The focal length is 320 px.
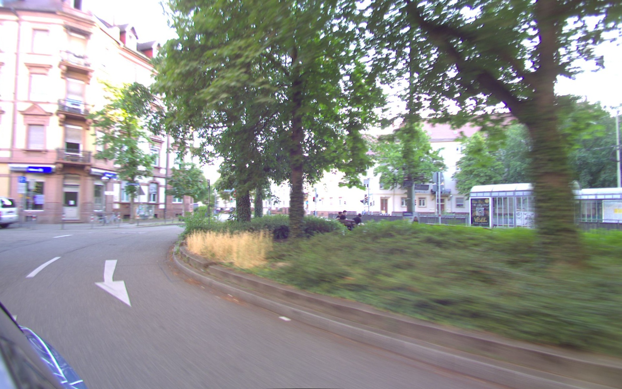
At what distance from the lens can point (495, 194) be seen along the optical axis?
19077mm

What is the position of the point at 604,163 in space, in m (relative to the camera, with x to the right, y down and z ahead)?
(29.16, -2.81, 31.63)

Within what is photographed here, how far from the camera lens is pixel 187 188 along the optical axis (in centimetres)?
3256

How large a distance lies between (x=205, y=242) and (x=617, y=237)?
9766mm

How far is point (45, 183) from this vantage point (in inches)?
1195

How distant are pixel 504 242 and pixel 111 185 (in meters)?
31.1

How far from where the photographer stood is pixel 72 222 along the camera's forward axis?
82.3 ft

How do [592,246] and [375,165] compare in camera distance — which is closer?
[592,246]

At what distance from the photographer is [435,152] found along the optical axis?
11.4 meters

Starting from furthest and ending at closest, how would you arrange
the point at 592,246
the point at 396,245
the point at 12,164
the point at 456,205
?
the point at 456,205
the point at 12,164
the point at 396,245
the point at 592,246

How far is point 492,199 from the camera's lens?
19211 mm

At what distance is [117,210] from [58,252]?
2132 centimetres

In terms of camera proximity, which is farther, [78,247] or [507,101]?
[78,247]

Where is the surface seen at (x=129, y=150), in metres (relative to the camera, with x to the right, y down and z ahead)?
(-13.79, -3.24, 25.20)

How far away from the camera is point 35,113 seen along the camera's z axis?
24423 mm

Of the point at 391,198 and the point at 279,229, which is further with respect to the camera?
the point at 391,198

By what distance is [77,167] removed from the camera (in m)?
25.5

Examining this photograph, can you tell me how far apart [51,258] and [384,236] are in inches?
373

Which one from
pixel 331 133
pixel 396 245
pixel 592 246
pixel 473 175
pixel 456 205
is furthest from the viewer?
pixel 456 205

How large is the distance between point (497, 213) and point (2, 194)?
34.1 metres

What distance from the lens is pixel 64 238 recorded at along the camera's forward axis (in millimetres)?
15452

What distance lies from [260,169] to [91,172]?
72.1ft

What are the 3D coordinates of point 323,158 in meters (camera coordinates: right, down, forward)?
(0.57, -1.10, 10.48)
